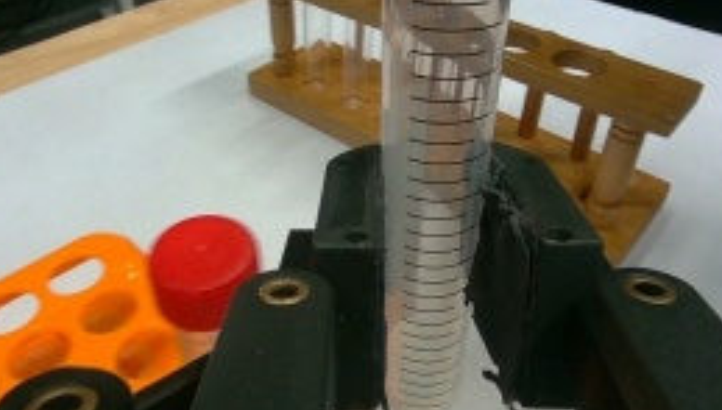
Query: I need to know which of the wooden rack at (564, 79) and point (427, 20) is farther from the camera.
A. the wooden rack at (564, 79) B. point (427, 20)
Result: A.
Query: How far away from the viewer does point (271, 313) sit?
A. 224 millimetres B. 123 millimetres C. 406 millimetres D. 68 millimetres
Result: D.
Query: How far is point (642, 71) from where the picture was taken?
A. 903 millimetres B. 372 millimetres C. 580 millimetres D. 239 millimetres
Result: D.
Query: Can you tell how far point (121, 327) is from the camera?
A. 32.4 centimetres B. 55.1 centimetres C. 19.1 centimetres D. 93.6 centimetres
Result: C.
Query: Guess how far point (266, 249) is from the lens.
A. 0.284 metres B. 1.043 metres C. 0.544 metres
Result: A.
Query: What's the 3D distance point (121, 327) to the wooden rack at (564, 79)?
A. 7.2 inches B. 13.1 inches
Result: A.
